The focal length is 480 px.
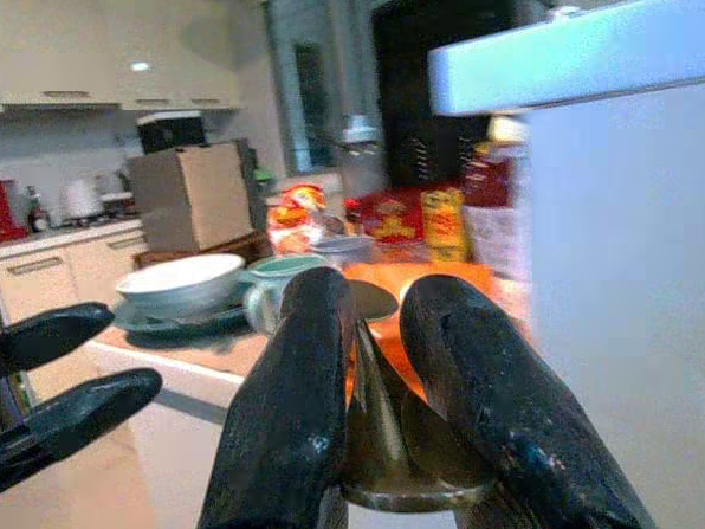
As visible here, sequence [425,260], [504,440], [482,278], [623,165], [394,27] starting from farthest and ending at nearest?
[394,27], [425,260], [482,278], [623,165], [504,440]

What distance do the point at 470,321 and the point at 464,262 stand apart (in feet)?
2.016

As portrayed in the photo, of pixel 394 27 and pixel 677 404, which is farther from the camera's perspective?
pixel 394 27

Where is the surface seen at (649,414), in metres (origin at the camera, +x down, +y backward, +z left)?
(0.075, -0.241, -0.148)

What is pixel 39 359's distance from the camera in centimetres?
26.1

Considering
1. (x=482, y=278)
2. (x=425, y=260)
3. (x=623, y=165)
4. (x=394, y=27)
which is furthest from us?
(x=394, y=27)

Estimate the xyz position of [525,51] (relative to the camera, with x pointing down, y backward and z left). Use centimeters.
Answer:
(-10.0, -22.5, -8.1)

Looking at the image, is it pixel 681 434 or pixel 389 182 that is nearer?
pixel 681 434

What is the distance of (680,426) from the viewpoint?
0.235 meters

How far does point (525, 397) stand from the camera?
6.1 centimetres

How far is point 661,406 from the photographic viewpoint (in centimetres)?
23.7

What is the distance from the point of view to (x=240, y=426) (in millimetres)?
60

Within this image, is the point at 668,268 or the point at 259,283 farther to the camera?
the point at 259,283

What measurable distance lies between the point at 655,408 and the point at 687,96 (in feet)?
0.480

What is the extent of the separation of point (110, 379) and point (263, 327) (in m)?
0.285

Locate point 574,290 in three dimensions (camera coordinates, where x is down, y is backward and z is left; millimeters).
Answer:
(13, -246, -112)

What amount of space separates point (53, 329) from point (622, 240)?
0.973 feet

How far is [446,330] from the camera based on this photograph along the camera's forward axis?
74mm

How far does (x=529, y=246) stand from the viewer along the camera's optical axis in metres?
0.253

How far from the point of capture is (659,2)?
0.193 m

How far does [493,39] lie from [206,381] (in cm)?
39.0

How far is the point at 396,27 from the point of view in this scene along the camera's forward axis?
85.7 cm

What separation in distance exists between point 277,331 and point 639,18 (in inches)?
8.33
